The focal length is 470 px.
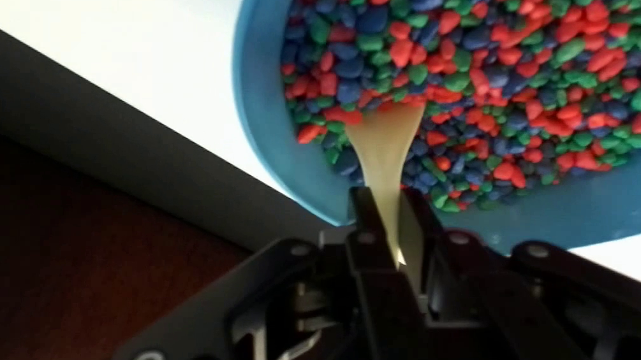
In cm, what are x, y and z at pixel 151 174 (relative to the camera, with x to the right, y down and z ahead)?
(-25.5, -0.8, 69.6)

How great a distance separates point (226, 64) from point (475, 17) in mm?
115

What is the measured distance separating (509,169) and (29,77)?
20.98 inches

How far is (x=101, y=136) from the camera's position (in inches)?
24.22

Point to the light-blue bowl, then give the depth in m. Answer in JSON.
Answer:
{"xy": [264, 74], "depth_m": 0.144}

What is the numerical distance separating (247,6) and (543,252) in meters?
0.096

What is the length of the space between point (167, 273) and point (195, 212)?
11.2cm

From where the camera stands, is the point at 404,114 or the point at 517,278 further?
the point at 404,114

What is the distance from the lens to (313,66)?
154mm

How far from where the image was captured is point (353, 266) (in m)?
0.113

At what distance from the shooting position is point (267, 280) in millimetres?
108

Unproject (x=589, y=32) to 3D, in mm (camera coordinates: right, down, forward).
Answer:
(83, -46, 148)

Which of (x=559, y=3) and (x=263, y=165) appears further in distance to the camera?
(x=263, y=165)

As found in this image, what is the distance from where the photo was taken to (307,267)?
11.5 cm

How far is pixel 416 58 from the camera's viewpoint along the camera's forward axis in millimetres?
150

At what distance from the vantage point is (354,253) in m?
0.121

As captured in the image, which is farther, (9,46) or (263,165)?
(9,46)

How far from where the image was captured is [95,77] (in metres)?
0.223
